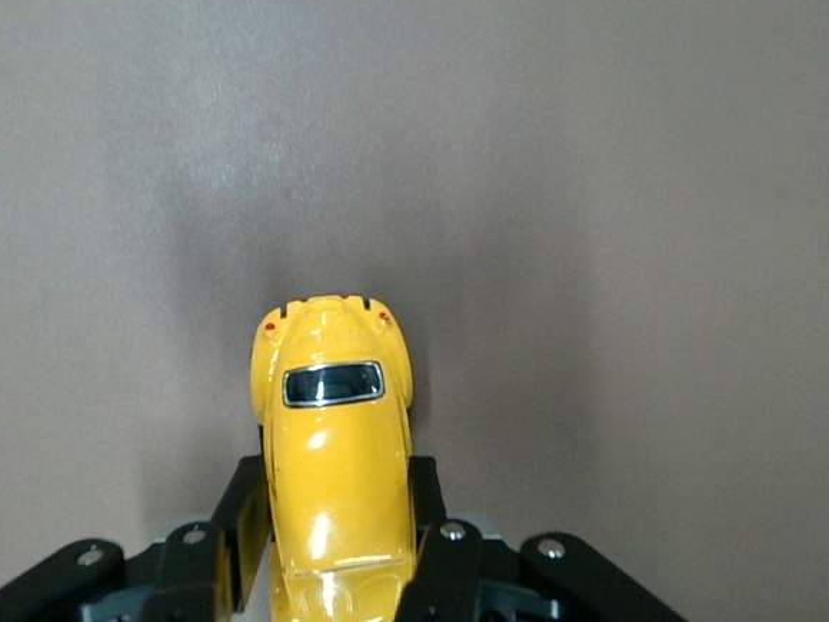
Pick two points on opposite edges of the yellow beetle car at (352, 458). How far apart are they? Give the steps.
Real size ≈ 3.8 cm
Endpoints: (264, 460), (407, 457)
Size in the image = √((407 − 264)² + (460 − 457)²) = 143 px
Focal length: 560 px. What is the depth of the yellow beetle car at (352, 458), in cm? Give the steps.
Depth = focal length × real size / size in the image = 560 × 3.8 / 143 = 14.9 cm
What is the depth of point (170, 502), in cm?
17.5
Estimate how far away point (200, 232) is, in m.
0.17
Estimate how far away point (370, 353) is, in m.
0.15
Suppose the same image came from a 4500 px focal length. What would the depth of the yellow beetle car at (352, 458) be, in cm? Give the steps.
Depth = focal length × real size / size in the image = 4500 × 3.8 / 143 = 119.6 cm
